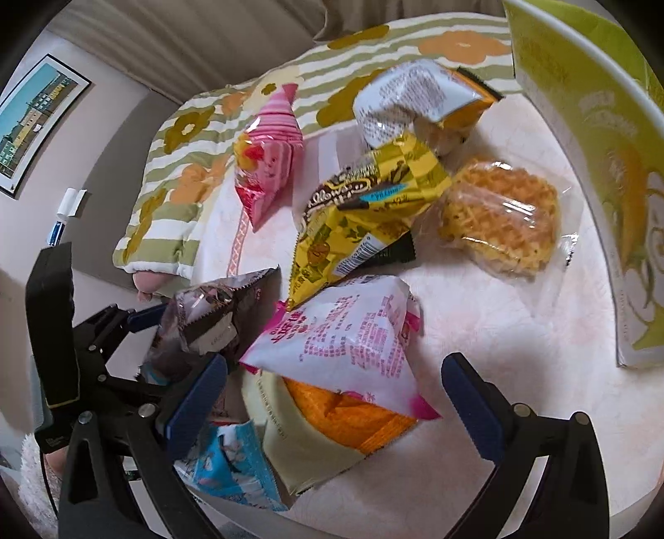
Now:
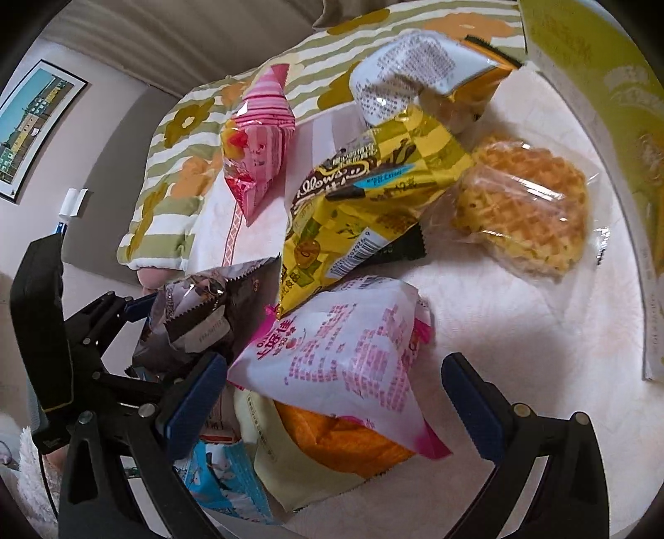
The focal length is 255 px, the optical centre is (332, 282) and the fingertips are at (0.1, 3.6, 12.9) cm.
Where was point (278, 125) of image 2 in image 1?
[288, 141]
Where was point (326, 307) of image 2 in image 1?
[333, 299]
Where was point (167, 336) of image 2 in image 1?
[179, 341]
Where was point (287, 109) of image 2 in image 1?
[295, 126]
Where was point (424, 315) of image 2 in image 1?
[414, 309]
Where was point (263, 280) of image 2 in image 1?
[265, 289]
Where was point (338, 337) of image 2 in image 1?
[346, 319]
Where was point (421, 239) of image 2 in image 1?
[412, 245]
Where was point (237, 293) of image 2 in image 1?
[243, 301]
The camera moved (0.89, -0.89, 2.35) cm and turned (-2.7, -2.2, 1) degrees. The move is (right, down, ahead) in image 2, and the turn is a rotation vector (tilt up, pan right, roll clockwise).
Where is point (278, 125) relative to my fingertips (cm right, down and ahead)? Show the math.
Same point in image 1: (288, 141)
Lens distortion: too large to triangulate
Depth by eye ≈ 17.3 cm
Right of the camera ≈ -4.3 cm
Down from the camera ≈ -12.6 cm
From the fingertips = (right, down, depth) − fingertips = (-4.3, -12.6, 17.3) − (0.1, 3.6, 12.9) = (-4.4, -16.2, 4.4) cm
Would closing now pinch that exact spot? no
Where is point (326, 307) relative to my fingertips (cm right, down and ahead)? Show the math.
Same point in image 1: (333, 299)
Lens distortion: small
Without the rotation = (333, 299) rotated by (2.7, 2.2, -1) degrees = (343, 287)
Disparity in y = 287 − 307 = -20 px
Pixels from centre = 287 − 282 = 5 px
Depth = (focal length × move down − pixels from centre × move ahead) / disparity = (255 × (-0.89) − 5 × 2.35) / (-20) = (-226.95 − 11.75) / (-20) = -238.7 / (-20) = 11.9 cm
Right of the camera = (x − centre x) × depth / focal length = (326 − 332) × 11.9 / 255 = -0.3 cm
Down from the camera = (y − centre y) × depth / focal length = (307 − 282) × 11.9 / 255 = 1.2 cm
From the fingertips = (right, down, depth) − fingertips = (-0.3, 1.2, 11.9) − (0.1, 3.6, 12.9) = (-0.4, -2.4, -1.0) cm
Would closing now pinch that exact spot? no
